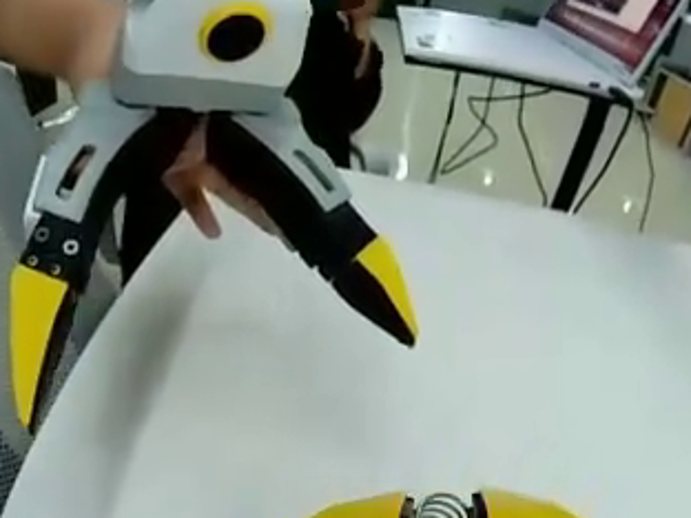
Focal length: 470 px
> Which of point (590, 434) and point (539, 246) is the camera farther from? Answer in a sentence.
When point (590, 434) and point (539, 246) are compared by camera distance, the farther is point (539, 246).
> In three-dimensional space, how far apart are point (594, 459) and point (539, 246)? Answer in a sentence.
Point (594, 459) and point (539, 246) are 9.2 inches apart.
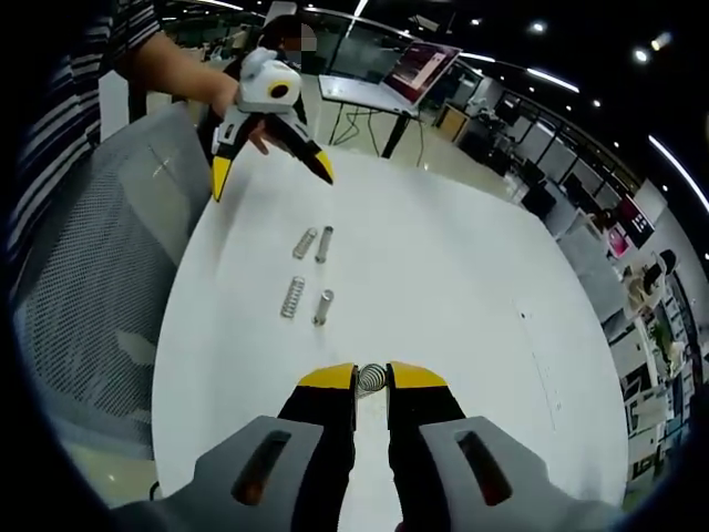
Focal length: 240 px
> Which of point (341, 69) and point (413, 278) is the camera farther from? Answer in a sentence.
When point (341, 69) and point (413, 278) are compared by camera distance, the farther is point (341, 69).
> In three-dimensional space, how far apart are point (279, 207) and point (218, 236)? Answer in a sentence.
Point (279, 207) and point (218, 236) are 4.5 inches apart.
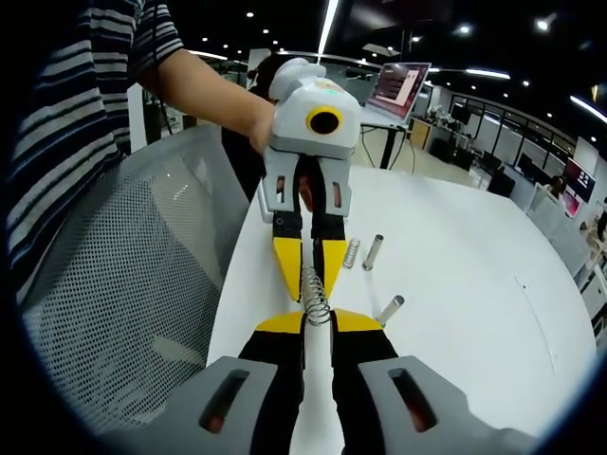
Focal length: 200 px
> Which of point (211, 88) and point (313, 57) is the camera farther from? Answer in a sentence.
When point (211, 88) and point (313, 57) are compared by camera distance, the farther is point (313, 57).
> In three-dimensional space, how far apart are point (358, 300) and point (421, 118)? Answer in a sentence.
Point (358, 300) and point (421, 118) are 203.1 inches apart.
